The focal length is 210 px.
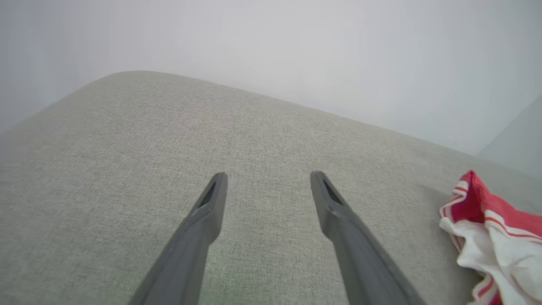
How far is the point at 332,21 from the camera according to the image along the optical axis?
46.2cm

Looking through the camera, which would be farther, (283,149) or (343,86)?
(343,86)

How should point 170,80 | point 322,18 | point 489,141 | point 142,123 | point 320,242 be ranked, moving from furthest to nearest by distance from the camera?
1. point 489,141
2. point 322,18
3. point 170,80
4. point 142,123
5. point 320,242

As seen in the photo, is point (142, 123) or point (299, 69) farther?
point (299, 69)

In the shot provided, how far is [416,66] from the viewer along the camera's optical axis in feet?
1.697

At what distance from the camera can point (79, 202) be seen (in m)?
0.160

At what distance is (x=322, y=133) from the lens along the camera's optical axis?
1.063 ft

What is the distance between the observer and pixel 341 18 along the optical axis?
457 millimetres

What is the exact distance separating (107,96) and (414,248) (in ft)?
1.390

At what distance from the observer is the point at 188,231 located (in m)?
0.070

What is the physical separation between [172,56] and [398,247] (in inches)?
23.00

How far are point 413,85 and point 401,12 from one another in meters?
0.187

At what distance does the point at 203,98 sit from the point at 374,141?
291mm

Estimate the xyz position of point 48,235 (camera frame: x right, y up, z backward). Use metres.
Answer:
(-0.159, -0.054, -0.138)

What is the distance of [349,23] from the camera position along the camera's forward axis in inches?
18.24

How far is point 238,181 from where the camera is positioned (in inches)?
8.21

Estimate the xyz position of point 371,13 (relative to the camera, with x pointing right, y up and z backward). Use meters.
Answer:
(0.221, 0.326, -0.450)

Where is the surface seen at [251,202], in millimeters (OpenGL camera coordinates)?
(-19, -39, -194)

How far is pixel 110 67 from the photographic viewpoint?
0.514m

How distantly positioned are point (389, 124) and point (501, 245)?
0.504m

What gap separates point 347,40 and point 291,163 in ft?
1.321

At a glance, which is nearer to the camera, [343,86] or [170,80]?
[170,80]

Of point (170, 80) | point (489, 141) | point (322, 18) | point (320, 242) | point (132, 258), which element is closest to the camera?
point (132, 258)
